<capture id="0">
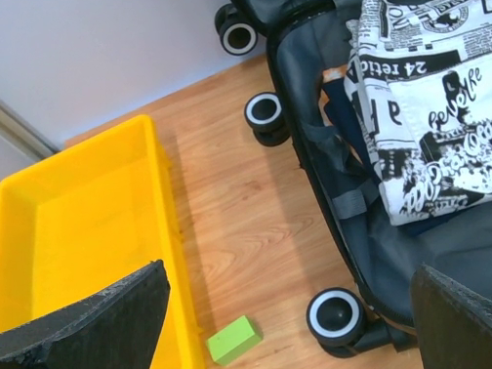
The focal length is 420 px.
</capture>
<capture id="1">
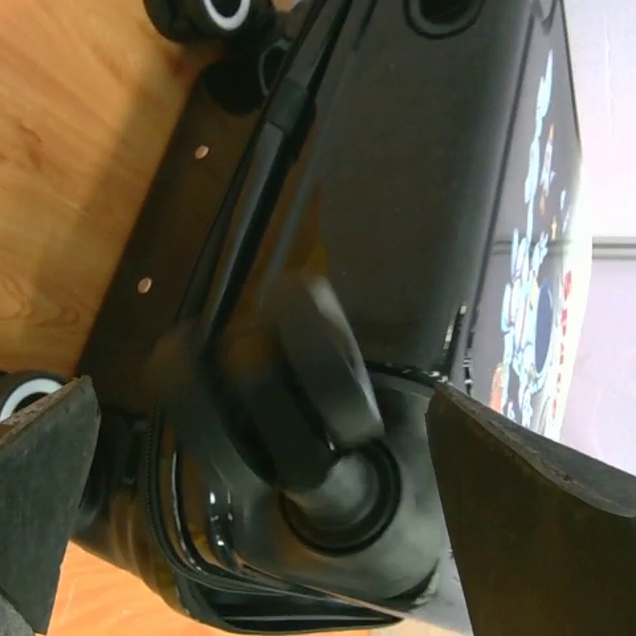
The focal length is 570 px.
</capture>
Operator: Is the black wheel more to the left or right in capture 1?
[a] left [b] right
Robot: a
